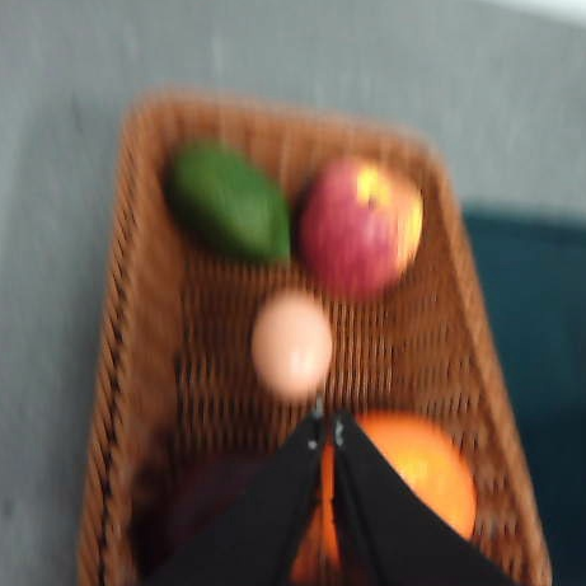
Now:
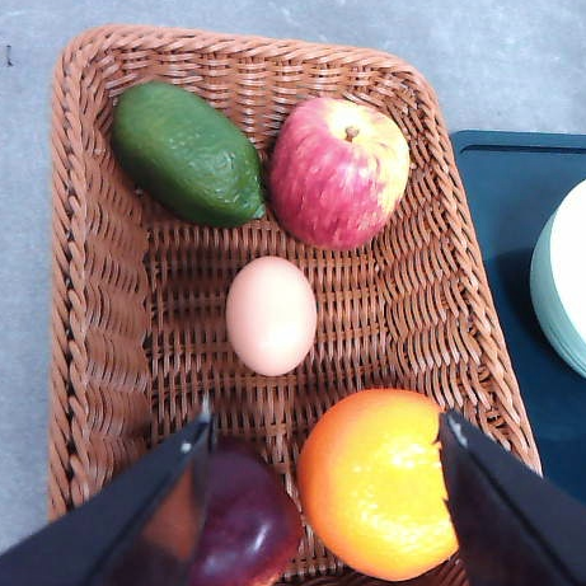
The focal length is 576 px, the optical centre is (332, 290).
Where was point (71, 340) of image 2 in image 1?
[120, 344]
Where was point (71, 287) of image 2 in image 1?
[124, 300]
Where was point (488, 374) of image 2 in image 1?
[484, 411]
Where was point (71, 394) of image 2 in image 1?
[116, 390]
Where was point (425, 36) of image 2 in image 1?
[437, 119]
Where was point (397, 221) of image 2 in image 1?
[406, 273]
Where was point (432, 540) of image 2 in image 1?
hidden
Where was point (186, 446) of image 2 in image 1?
on the gripper
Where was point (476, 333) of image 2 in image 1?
[474, 374]
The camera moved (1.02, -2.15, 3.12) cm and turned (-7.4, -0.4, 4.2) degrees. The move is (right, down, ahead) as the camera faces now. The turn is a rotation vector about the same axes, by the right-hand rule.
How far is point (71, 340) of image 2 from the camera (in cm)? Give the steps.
Match in image 1: (120, 344)
Lens distortion: small
Without the rotation = (120, 344) rotated by (7.4, 0.4, -4.2) degrees = (127, 285)
Disparity in x = 127 - 71 = 56 px
Pixels from centre = 127 - 332 = -205 px
Depth = (focal length * move right - pixels from centre * move ahead) / disparity = (576 * 1.02 - (-205) * 3.12) / 56 = (587.52 - (-639.6)) / 56 = 1227.12 / 56 = 21.9 cm
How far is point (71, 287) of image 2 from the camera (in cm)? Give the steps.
Match in image 1: (124, 300)
Lens distortion: small
Without the rotation = (124, 300) rotated by (7.4, 0.4, -4.2) degrees = (126, 241)
Disparity in x = 126 - 71 = 55 px
Pixels from centre = 126 - 332 = -206 px
Depth = (focal length * move right - pixels from centre * move ahead) / disparity = (576 * 1.02 - (-206) * 3.12) / 55 = (587.52 - (-642.72)) / 55 = 1230.24 / 55 = 22.4 cm
